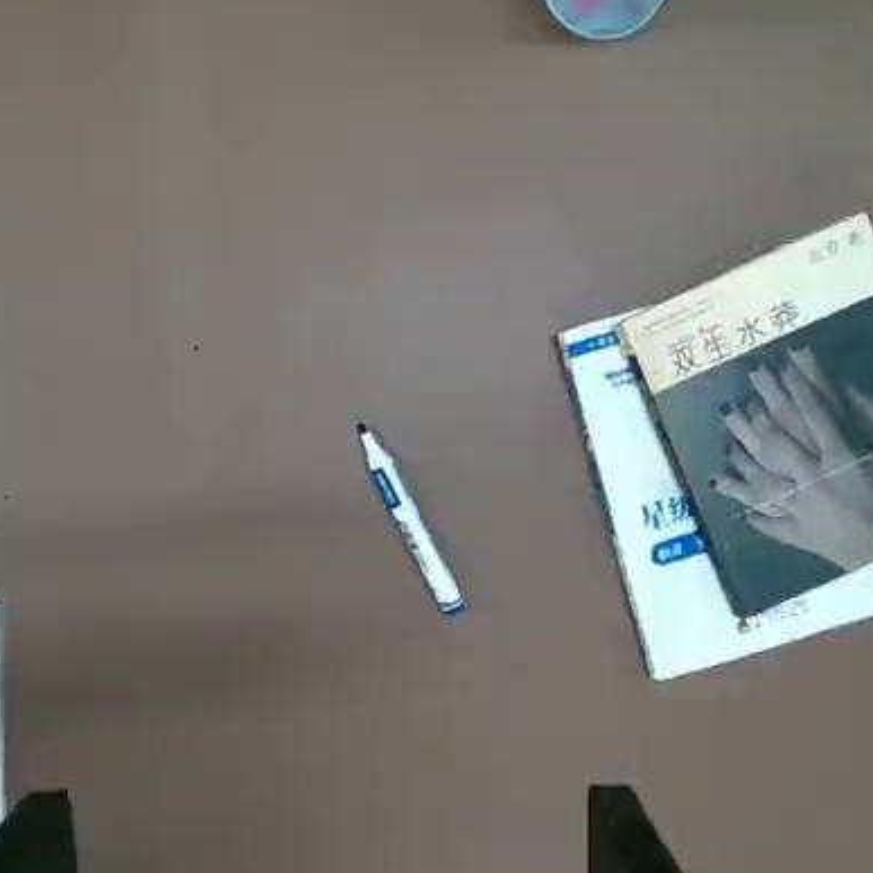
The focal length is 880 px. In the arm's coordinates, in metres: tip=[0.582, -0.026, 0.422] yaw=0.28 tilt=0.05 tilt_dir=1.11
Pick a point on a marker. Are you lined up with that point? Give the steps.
Marker: pixel (407, 515)
Going straight down, the gripper lands at: (352, 522)
Offset right in the picture ≈ 0.035 m
Offset up in the picture ≈ 0.006 m
Picture right, in the arm's axes = (cos(yaw), sin(yaw)) = (cos(0.28), sin(0.28)) = (0.961, 0.276)
Picture up, in the arm's axes = (-sin(yaw), cos(yaw)) = (-0.276, 0.961)
Move = offset right * picture right + offset up * picture up = 0.035 * (0.961, 0.276) + 0.006 * (-0.276, 0.961) = (0.032, 0.015) m
Goal = tip + move = (0.582, -0.026) + (0.032, 0.015) = (0.614, -0.011) m
Length of the move = sqrt(0.032^2 + 0.015^2) = 0.035 m
Lined up (within 0.02 m)? 0.035 >= 0.02, so no
